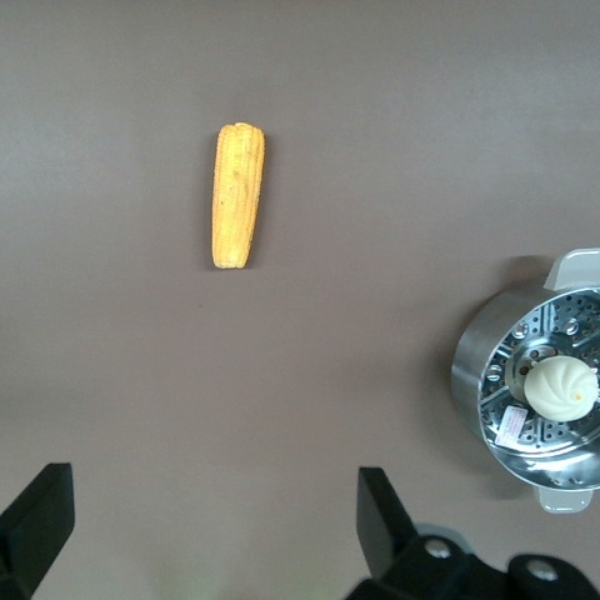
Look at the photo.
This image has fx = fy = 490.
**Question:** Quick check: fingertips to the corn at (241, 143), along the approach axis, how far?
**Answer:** I'd say 0.363 m.

